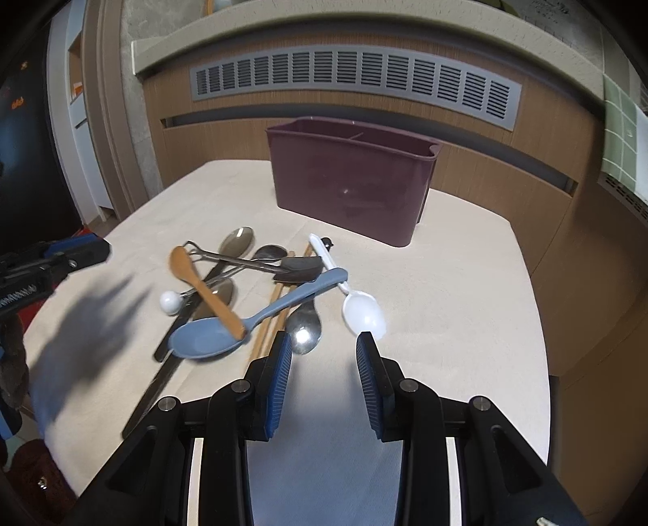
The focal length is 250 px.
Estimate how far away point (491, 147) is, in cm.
27.7
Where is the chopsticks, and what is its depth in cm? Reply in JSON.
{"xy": [270, 323], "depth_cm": 19.2}
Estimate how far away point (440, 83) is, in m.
0.244
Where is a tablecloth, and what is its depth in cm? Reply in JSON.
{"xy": [446, 283], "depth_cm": 22.4}
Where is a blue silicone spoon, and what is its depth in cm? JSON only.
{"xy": [211, 340], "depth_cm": 16.8}
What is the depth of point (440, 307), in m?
0.204
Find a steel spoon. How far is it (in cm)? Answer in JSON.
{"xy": [305, 326], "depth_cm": 18.7}
